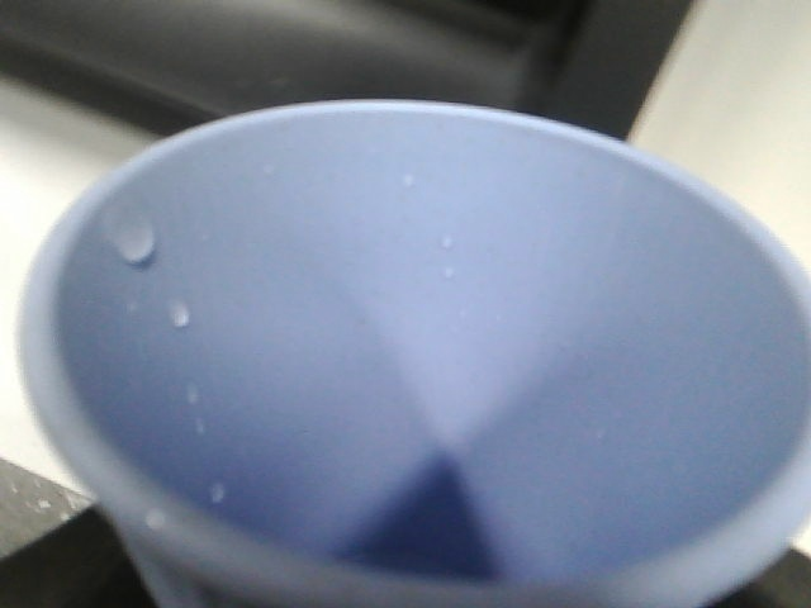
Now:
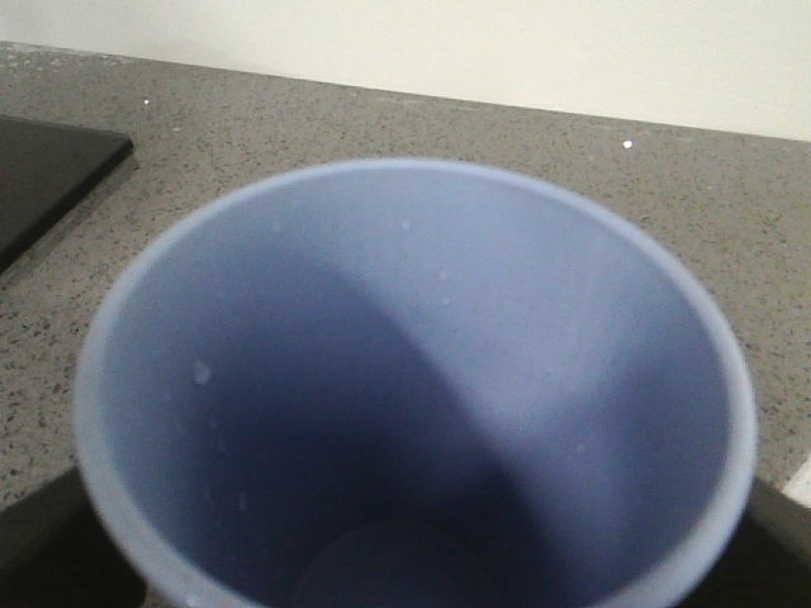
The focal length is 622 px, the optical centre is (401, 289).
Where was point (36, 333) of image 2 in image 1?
out of view
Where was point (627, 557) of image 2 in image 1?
on the gripper
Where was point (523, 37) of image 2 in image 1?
out of view
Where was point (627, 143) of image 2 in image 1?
out of view
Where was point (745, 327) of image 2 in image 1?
out of view
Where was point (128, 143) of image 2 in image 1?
out of view
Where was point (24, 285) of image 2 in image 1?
out of view
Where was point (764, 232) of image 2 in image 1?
out of view
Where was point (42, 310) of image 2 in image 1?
out of view
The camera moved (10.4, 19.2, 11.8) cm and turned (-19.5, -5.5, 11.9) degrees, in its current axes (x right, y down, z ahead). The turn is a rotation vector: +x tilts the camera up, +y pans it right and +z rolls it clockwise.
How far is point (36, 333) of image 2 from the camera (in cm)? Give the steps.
Match in image 1: out of view, so can't triangulate
Depth ≈ 22.4 cm
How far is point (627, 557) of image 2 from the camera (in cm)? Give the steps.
Match in image 1: it moves with the camera, so can't triangulate
Depth ≈ 8.7 cm
